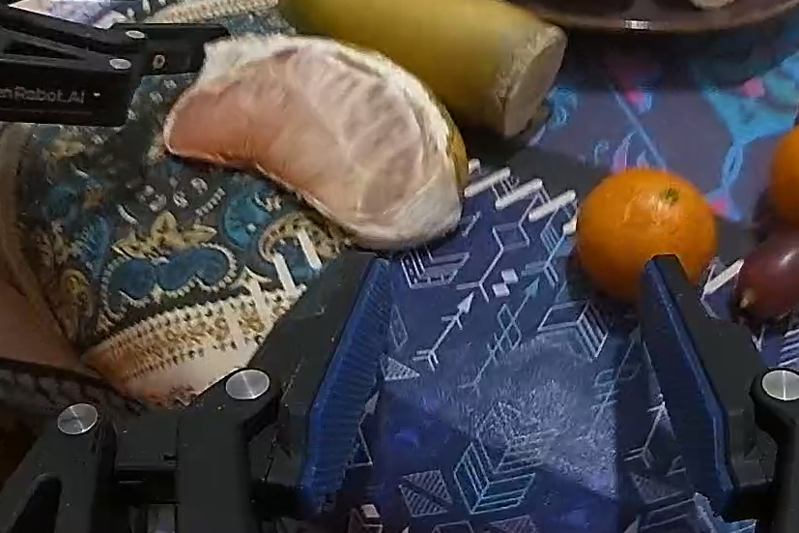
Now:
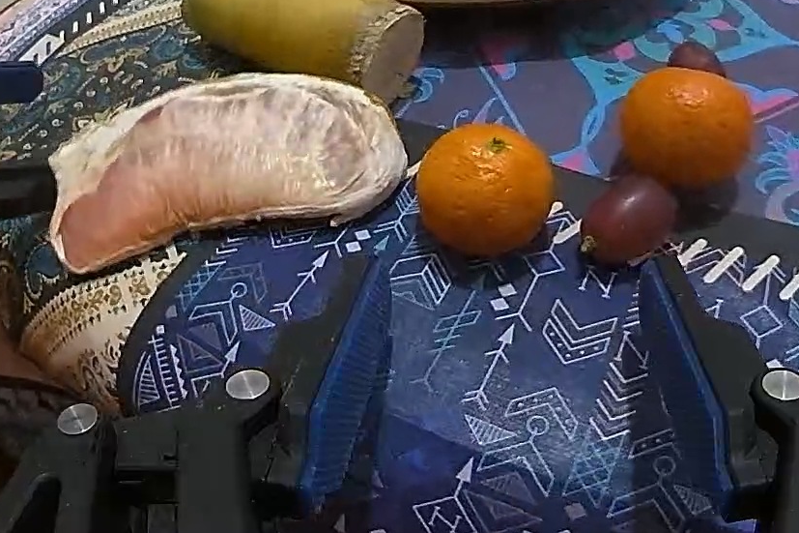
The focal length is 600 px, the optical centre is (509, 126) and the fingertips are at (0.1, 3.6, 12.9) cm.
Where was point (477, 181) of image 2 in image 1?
[651, 232]
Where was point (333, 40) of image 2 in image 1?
[474, 59]
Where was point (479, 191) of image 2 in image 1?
[652, 242]
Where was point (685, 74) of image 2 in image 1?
out of view
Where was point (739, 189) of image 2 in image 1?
out of view
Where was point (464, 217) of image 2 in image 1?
[629, 265]
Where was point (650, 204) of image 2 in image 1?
out of view
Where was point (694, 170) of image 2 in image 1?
out of view
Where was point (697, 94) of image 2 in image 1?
out of view
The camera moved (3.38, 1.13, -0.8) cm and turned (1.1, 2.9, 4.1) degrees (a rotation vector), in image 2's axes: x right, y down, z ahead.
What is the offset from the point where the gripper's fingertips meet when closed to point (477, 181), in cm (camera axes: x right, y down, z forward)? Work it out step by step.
Match in image 1: (651, 232)
Lens distortion: small
Without the rotation = (651, 232) rotated by (-1.1, -2.9, -4.1) degrees = (627, 233)
Parallax in x = 627 - 477 = 150 px
Pixels from centre = 627 - 509 = 118 px
Depth = (focal length × move right - pixels from centre × move ahead) / parallax = (600 × 3.38 - 118 × (-0.8)) / 150 = (2028 - (-94.4)) / 150 = 2122.4 / 150 = 14.1 cm
Right of the camera = (x - centre x) × depth / focal length = (477 - 509) × 14.1 / 600 = -0.8 cm
Down from the camera = (y - centre y) × depth / focal length = (181 - 126) × 14.1 / 600 = 1.3 cm
Offset = (right, down, depth) - fingertips = (-0.8, 1.3, 14.1) - (0.1, 3.6, 12.9) = (-0.9, -2.3, 1.2) cm
If I closed now, would that point be between the fingertips? no
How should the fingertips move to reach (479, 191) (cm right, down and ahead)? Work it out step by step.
Match in image 1: (652, 242)
Lens distortion: small
Without the rotation = (652, 242) rotated by (-1.1, -2.9, -4.1) degrees = (629, 243)
Parallax in x = 629 - 479 = 150 px
Pixels from centre = 629 - 509 = 120 px
Depth = (focal length × move right - pixels from centre × move ahead) / parallax = (600 × 3.38 - 120 × (-0.8)) / 150 = (2028 - (-96)) / 150 = 2124 / 150 = 14.2 cm
Right of the camera = (x - centre x) × depth / focal length = (479 - 509) × 14.2 / 600 = -0.7 cm
Down from the camera = (y - centre y) × depth / focal length = (191 - 126) × 14.2 / 600 = 1.5 cm
Offset = (right, down, depth) - fingertips = (-0.7, 1.5, 14.2) - (0.1, 3.6, 12.9) = (-0.8, -2.1, 1.3) cm
If I closed now, would that point be between the fingertips? no
